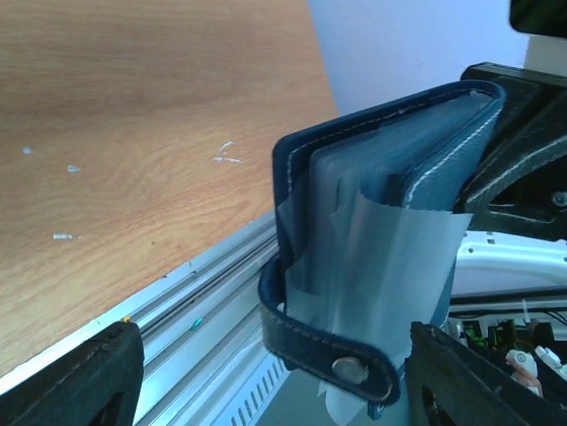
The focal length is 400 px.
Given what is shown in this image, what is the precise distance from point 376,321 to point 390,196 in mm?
38

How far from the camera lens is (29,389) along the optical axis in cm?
6.2

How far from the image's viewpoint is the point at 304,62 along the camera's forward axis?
0.62 metres

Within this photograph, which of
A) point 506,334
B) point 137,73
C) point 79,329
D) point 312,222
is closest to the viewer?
point 312,222

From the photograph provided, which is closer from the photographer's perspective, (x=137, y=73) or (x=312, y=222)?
(x=312, y=222)

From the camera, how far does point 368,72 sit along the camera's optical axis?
2.335 feet

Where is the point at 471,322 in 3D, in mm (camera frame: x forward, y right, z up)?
(768, 358, -207)

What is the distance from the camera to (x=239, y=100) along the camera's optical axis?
17.30 inches

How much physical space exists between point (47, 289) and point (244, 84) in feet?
1.02

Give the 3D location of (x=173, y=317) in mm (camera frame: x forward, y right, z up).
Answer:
(313, -87, -83)

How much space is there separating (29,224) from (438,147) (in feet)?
0.74

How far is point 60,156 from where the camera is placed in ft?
0.81

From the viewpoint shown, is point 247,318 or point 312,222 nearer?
point 312,222

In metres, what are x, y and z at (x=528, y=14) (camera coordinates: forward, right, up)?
(0.173, 0.107, 0.086)

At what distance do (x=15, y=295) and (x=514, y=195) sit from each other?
0.859 feet

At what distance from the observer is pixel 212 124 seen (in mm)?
389

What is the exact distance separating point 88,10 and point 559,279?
20.84 inches

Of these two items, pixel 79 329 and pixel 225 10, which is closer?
pixel 79 329

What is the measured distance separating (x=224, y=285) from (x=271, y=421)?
14.6cm

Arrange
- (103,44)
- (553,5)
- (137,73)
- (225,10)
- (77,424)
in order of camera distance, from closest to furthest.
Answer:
(77,424) < (553,5) < (103,44) < (137,73) < (225,10)

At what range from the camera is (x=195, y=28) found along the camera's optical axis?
0.39 meters

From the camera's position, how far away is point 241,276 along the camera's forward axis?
39.2 centimetres

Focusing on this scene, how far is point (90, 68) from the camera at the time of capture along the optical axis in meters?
0.28
